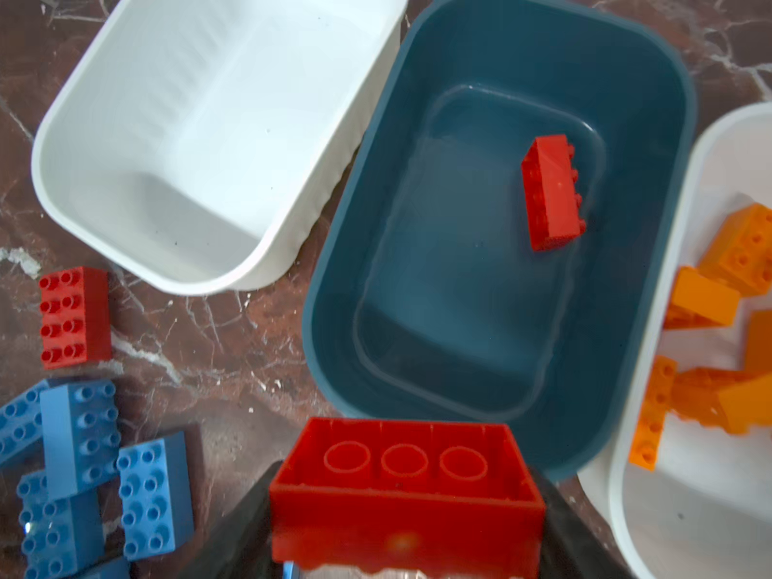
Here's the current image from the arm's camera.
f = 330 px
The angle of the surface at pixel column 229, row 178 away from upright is 90°.
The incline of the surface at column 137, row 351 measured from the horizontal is 0°.
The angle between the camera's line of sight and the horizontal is 80°.
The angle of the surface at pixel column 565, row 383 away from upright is 3°.
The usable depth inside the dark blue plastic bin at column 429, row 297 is 0.064 m.
